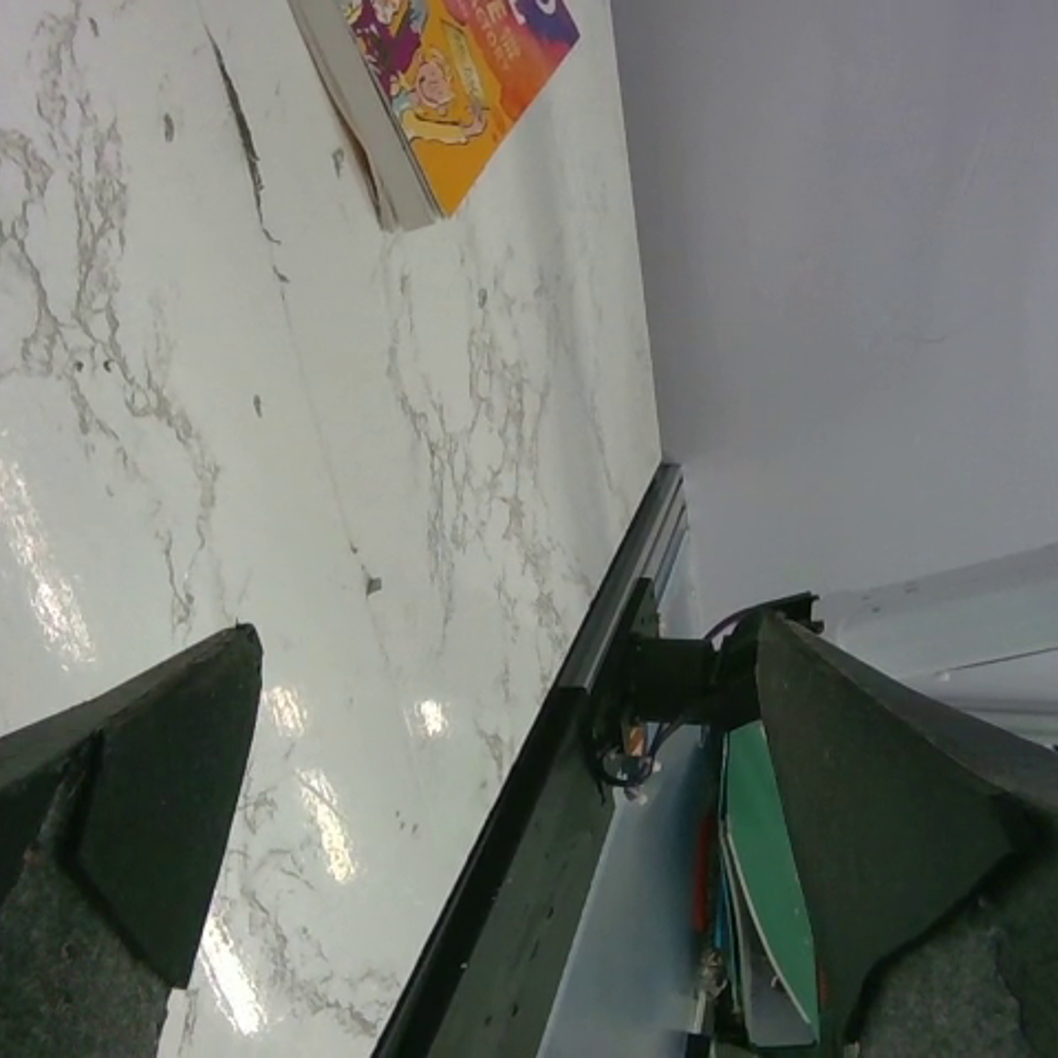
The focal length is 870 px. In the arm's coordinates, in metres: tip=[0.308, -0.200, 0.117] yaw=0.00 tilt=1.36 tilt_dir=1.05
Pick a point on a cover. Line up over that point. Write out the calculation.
Cover: at (461, 67)
Spot straight below the gripper: (52, 643)
Error right in the image ≈ 0.145 m
Error up in the image ≈ 0.229 m
Image right, in the arm's axes = (cos(yaw), sin(yaw)) = (cos(0.00), sin(0.00)) = (1.000, 0.000)
Image up, in the arm's axes = (-sin(yaw), cos(yaw)) = (0.000, 1.000)
Move = error right · image right + error up · image up = 0.145 · (1.000, 0.000) + 0.229 · (0.000, 1.000) = (0.145, 0.229) m
Goal = tip + move = (0.308, -0.200) + (0.145, 0.229) = (0.453, 0.029) m
Length of the move = √(0.145² + 0.229²) = 0.271 m
Lined up before moving (within 0.02 m)? 0.271 ≥ 0.02, so no
